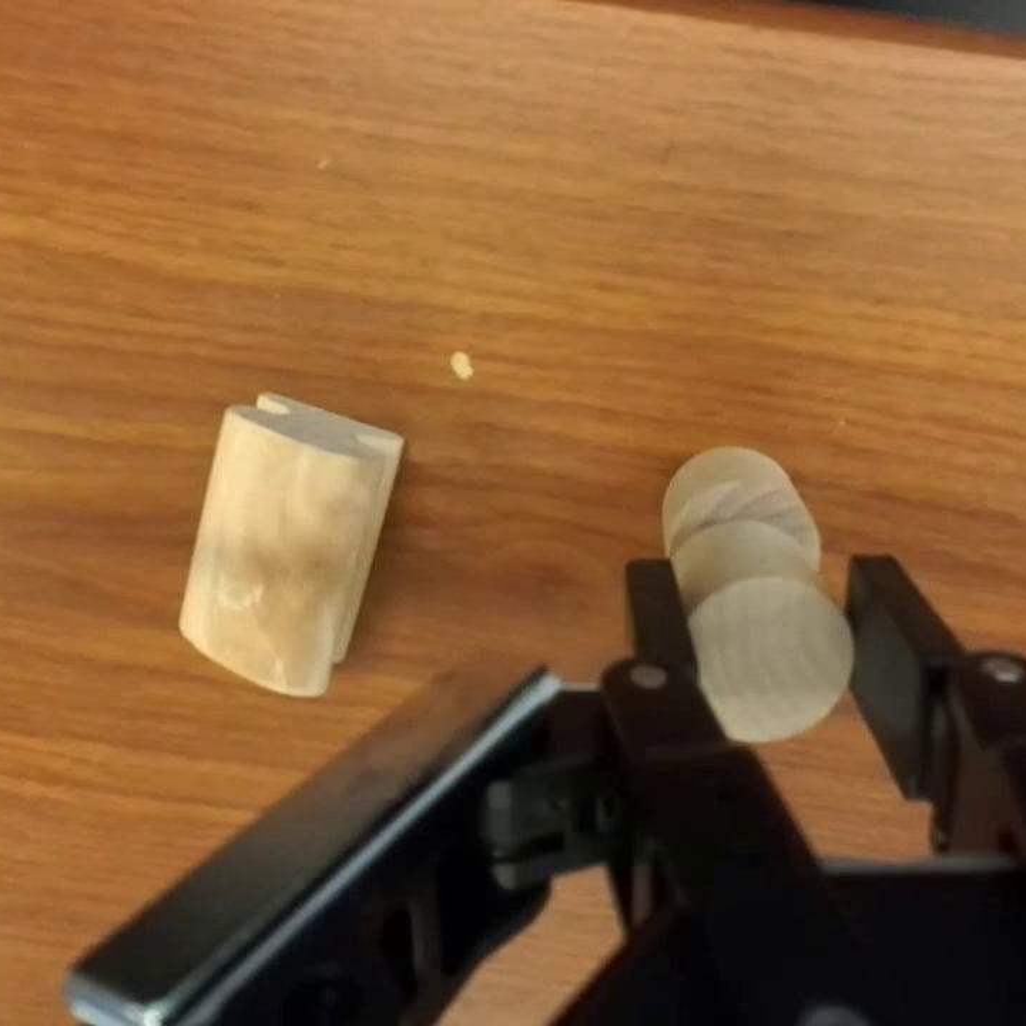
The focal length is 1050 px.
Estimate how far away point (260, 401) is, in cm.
22.1
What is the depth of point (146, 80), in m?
0.210
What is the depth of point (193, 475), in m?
0.231
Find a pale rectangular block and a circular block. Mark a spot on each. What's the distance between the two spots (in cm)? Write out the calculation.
Pale rectangular block: pixel (289, 543), depth ~ 20.4 cm
Circular block: pixel (773, 647), depth ~ 16.1 cm
Gap across the image ~ 8.8 cm
Depth gap = 20.4 - 16.1 = 4.3 cm
Distance = sqrt(gap across the image**2 + depth gap**2) = sqrt(8.8**2 + 4.3**2) = 9.8 cm
